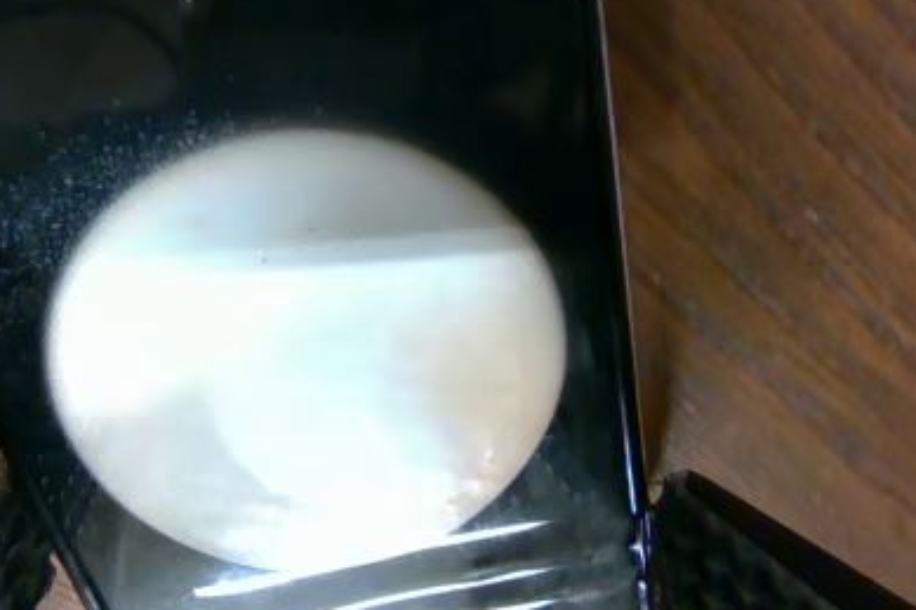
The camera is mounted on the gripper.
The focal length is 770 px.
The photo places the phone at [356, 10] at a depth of 2.7 inches.
